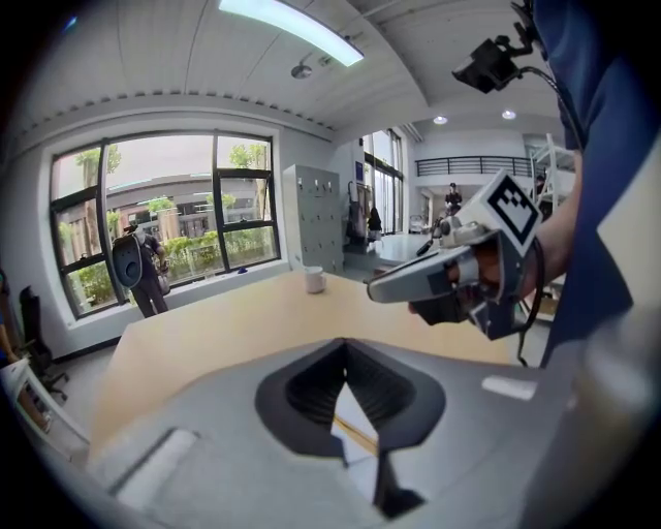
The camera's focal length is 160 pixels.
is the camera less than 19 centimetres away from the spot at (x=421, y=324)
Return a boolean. False
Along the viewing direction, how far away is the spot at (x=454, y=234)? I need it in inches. ~5.7 inches.
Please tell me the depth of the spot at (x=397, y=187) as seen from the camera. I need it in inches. ~187.5 inches.
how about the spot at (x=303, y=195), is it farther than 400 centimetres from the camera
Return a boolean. False
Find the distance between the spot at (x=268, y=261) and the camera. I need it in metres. ~2.468 metres.
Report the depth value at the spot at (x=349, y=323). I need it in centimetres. ~42.7 centimetres.
